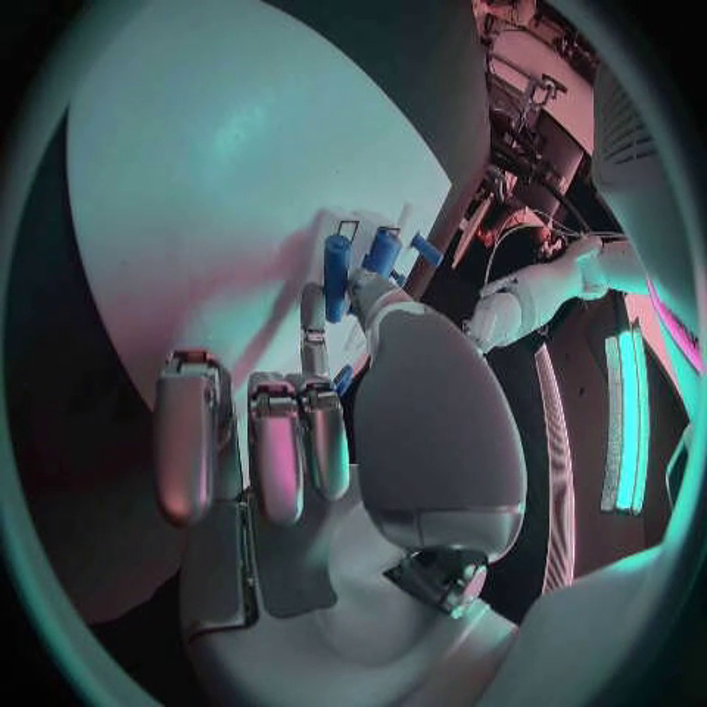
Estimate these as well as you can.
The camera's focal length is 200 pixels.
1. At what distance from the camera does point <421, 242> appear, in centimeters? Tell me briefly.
The camera is 22.4 cm from point <421, 242>.
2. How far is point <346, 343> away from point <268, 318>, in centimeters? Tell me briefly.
Roughly 16.4 cm.
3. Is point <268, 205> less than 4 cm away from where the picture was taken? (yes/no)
no
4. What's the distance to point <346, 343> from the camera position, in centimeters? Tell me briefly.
It's about 27.6 cm away.
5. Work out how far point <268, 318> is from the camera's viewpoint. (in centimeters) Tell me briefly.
Maybe 11.9 cm.
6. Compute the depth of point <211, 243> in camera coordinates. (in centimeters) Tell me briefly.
Close to 6.4 cm.
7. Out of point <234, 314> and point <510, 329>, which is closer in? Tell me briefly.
Closer: point <234, 314>
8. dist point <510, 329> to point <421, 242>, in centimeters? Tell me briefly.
27.5 cm
